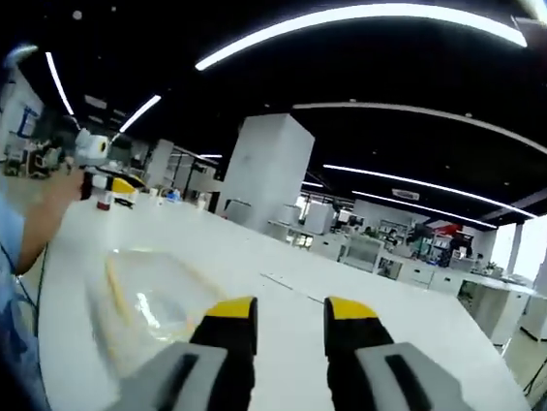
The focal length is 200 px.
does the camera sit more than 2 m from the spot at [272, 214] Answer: yes
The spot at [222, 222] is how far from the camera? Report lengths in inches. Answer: 56.8 in
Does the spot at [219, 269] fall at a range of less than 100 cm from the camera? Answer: yes
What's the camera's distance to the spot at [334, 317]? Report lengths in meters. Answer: 0.082 m
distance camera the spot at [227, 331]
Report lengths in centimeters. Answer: 7.1 cm
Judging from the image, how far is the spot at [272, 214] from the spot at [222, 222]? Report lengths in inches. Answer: 80.8 in
